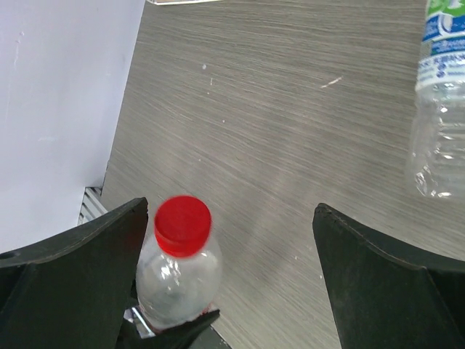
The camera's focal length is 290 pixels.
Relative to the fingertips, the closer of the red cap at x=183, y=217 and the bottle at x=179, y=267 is the red cap.
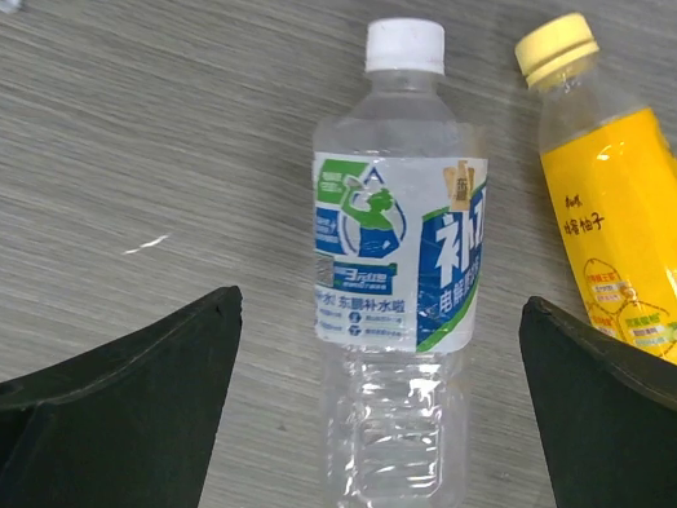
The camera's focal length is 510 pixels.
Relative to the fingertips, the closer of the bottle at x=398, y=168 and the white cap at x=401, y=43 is the bottle.
